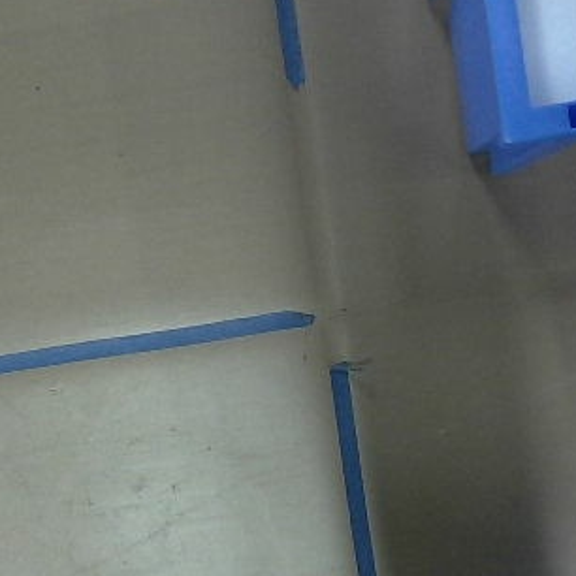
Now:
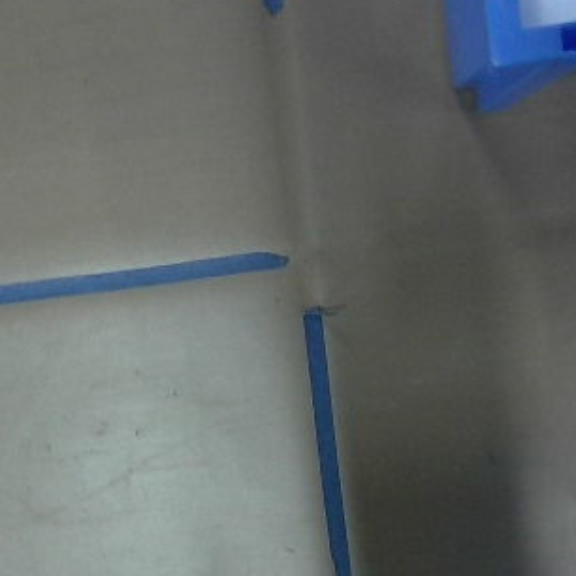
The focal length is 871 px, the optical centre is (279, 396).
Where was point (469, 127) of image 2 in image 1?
[484, 190]
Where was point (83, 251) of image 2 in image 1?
[120, 315]
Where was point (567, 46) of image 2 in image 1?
[574, 123]
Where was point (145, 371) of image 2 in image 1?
[181, 428]
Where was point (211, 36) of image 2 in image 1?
[238, 113]
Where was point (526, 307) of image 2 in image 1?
[544, 359]
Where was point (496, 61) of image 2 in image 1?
[507, 138]
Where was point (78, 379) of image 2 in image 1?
[116, 436]
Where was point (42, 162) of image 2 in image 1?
[81, 234]
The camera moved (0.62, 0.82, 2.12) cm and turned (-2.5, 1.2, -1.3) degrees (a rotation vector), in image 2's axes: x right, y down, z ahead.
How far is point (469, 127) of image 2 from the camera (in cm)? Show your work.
Same point in image 1: (484, 190)
Lens distortion: small
Without the rotation = (484, 190) rotated by (2.5, -1.2, 1.3) degrees = (472, 155)
Shift in y = 155 - 127 = 28 px
Pixels from centre = 155 - 396 = -241 px
Depth = (focal length · move down - pixels from centre · move ahead) / shift = (871 · 0.82 - (-241) · 2.12) / 28 = (714.22 - (-510.92)) / 28 = 1225.14 / 28 = 43.8 cm
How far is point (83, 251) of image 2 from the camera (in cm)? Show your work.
Same point in image 1: (120, 315)
Lens distortion: small
Without the rotation = (120, 315) rotated by (2.5, -1.2, 1.3) degrees = (103, 272)
Shift in y = 272 - 251 = 21 px
Pixels from centre = 272 - 396 = -124 px
Depth = (focal length · move down - pixels from centre · move ahead) / shift = (871 · 0.82 - (-124) · 2.12) / 21 = (714.22 - (-262.88)) / 21 = 977.1 / 21 = 46.5 cm
